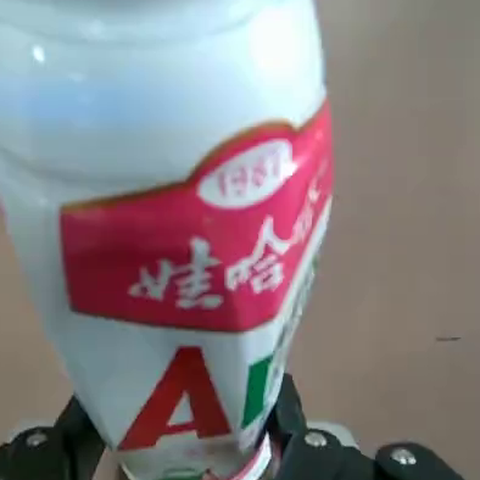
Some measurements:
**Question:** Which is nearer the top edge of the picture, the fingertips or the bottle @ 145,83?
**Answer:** The bottle @ 145,83

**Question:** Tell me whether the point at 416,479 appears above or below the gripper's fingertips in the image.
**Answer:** Below

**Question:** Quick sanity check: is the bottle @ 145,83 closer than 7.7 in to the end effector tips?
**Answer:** Yes

